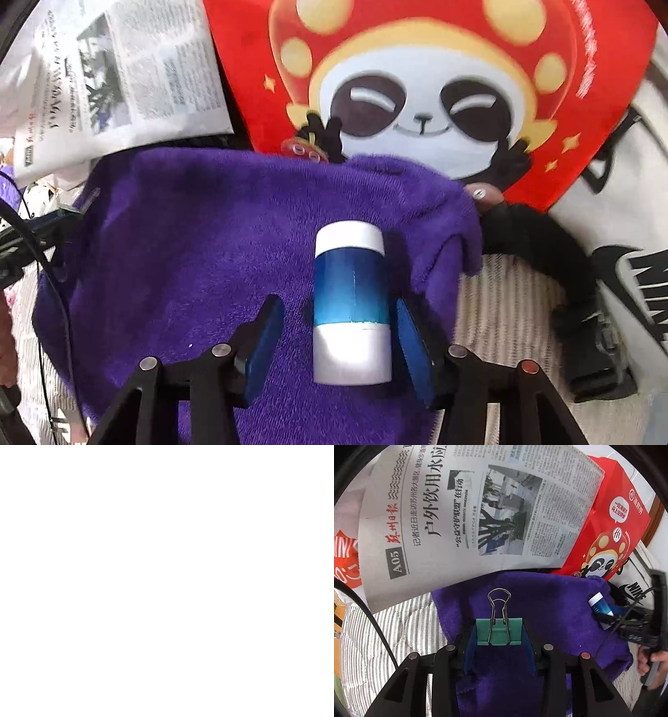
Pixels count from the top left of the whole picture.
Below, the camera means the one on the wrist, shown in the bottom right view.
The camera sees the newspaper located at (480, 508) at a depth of 10.9cm.
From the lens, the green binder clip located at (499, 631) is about 10.9cm away.
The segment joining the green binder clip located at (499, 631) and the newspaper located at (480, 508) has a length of 12.0cm.
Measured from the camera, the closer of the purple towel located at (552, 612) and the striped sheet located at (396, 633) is the striped sheet.
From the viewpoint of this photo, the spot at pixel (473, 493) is 9.6cm away.
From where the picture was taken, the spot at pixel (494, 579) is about 17.8cm away.
